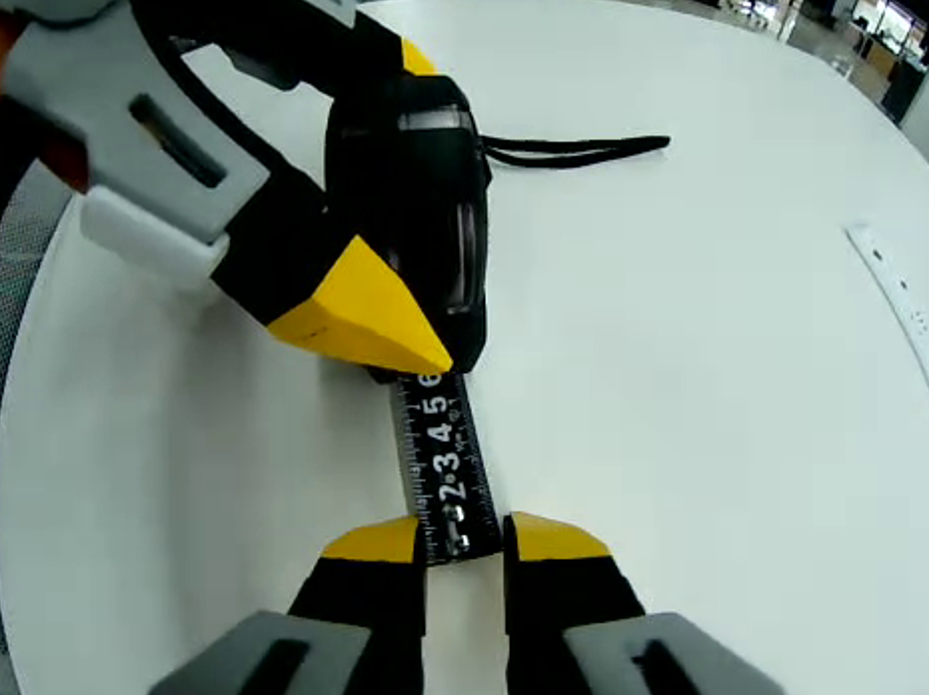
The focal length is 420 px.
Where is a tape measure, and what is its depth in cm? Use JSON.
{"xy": [442, 462], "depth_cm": 12.4}
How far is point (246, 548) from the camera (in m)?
0.114
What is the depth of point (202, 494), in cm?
12.2
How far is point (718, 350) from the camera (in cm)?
15.9
